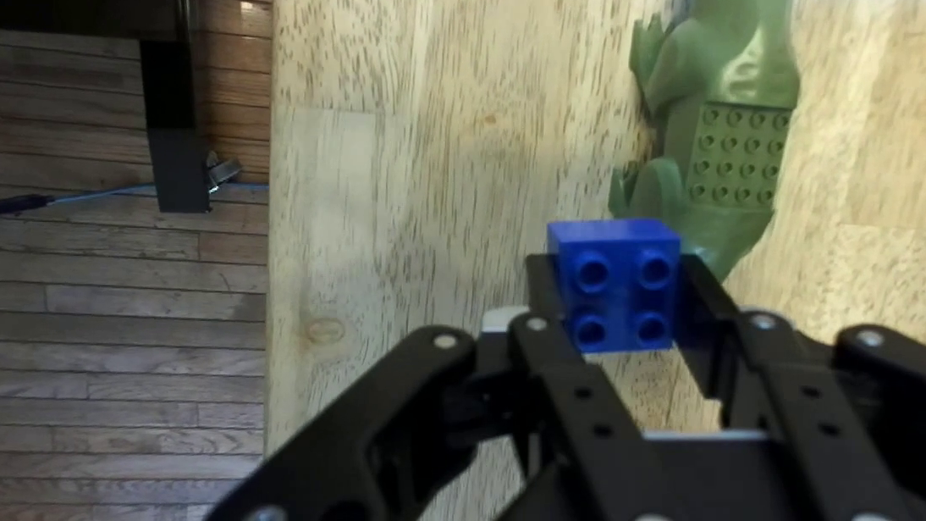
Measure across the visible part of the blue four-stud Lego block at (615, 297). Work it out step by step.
Real size: about 3.6 cm
Edges: (613, 219), (618, 353)
Size in the image = sqrt((618 - 613)^2 + (353 - 219)^2) = 134 px
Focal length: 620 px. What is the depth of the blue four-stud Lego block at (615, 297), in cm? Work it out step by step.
Distance from the camera = focal length * real size / size in the image = 620 * 3.6 / 134 = 16.7 cm
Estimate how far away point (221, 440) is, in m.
1.27
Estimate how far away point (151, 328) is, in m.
1.18
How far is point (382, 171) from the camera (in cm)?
23.8
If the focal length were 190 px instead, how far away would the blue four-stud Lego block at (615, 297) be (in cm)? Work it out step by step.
Distance from the camera = focal length * real size / size in the image = 190 * 3.6 / 134 = 5.1 cm
